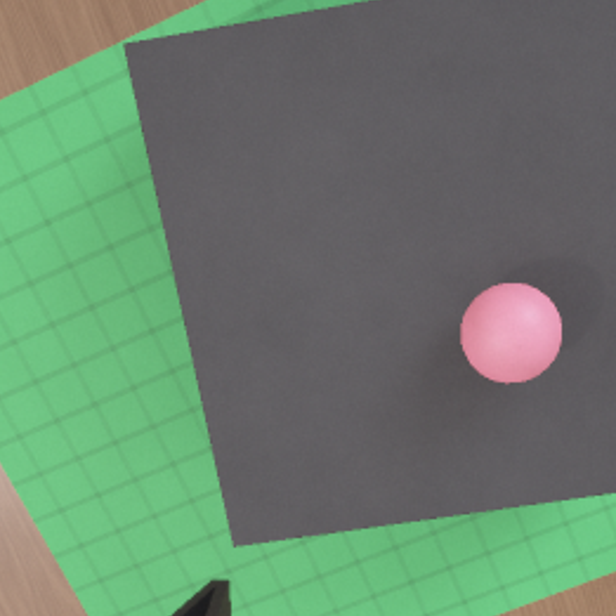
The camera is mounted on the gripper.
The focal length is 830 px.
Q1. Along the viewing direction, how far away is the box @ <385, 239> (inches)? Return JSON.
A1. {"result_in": 13.6}

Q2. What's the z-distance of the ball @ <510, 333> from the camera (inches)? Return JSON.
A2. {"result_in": 12.1}

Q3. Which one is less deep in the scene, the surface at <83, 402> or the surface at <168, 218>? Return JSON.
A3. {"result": "surface at <168, 218>"}

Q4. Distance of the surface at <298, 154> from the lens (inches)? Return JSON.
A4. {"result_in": 13.6}

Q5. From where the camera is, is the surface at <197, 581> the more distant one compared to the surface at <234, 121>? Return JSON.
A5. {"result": true}

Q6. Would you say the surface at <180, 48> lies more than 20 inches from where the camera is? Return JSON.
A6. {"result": false}

